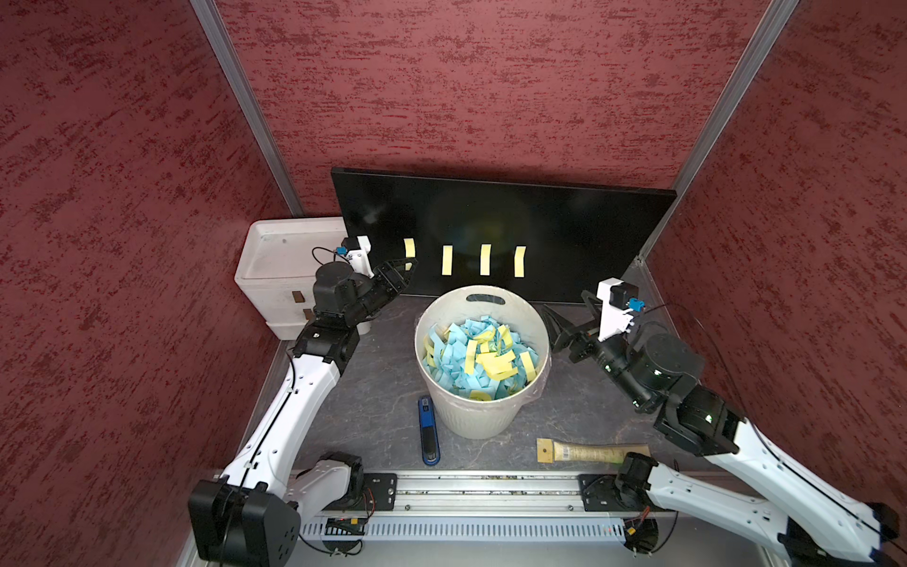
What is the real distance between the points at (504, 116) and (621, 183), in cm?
43.3
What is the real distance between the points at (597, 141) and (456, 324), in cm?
64.2
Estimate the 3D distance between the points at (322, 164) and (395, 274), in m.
0.57
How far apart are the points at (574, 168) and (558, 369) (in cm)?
58.7
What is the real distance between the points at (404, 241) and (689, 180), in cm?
88.1
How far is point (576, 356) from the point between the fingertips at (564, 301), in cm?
10.8
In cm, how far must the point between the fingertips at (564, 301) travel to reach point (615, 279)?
11.4
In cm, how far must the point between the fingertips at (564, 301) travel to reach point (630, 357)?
14.6
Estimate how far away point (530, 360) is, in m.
0.72
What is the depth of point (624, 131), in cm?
92.9
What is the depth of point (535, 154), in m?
0.98
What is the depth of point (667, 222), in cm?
113.7
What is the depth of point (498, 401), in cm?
58.7
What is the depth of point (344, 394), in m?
0.90
